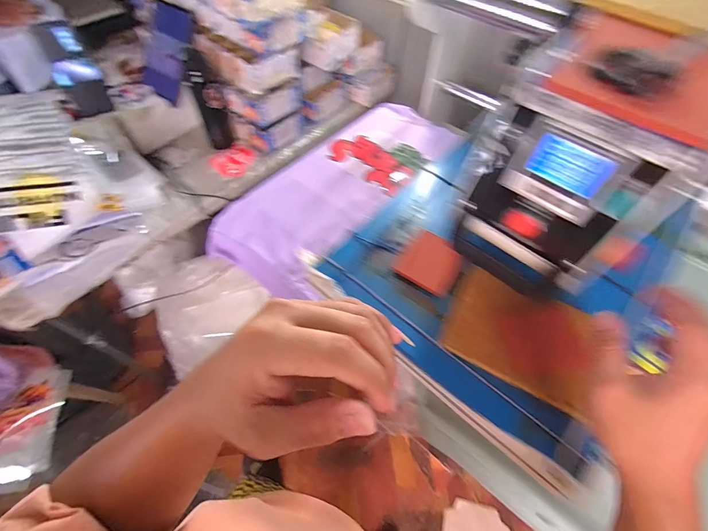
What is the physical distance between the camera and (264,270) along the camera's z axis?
645 mm

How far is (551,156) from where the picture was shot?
30.9 centimetres

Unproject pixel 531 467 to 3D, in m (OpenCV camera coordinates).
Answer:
(0.198, 0.225, 0.362)

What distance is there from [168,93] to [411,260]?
1.054m

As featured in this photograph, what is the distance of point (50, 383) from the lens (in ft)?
3.074

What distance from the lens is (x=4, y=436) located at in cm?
83.8

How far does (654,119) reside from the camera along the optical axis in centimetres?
25.8

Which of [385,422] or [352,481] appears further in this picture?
[385,422]

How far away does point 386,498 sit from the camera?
3.941 ft

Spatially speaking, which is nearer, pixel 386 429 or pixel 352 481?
pixel 352 481

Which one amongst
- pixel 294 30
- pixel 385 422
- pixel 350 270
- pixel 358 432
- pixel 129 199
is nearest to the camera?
pixel 358 432

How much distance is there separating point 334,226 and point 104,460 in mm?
531

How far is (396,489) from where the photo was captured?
1214mm

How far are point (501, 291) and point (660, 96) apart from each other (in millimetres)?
268

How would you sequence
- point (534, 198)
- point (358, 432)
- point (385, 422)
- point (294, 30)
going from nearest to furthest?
1. point (358, 432)
2. point (534, 198)
3. point (294, 30)
4. point (385, 422)

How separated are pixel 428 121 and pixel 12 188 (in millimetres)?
953

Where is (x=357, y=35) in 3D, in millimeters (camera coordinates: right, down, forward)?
(10, -737, 1039)

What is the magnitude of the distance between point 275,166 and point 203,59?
0.328 metres

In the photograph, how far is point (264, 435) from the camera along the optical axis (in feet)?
0.542

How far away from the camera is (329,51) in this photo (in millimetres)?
996

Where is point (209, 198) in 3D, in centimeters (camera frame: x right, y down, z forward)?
(-40.8, -19.0, 91.4)

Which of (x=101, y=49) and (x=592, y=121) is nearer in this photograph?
(x=592, y=121)

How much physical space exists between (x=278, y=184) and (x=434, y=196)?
351mm
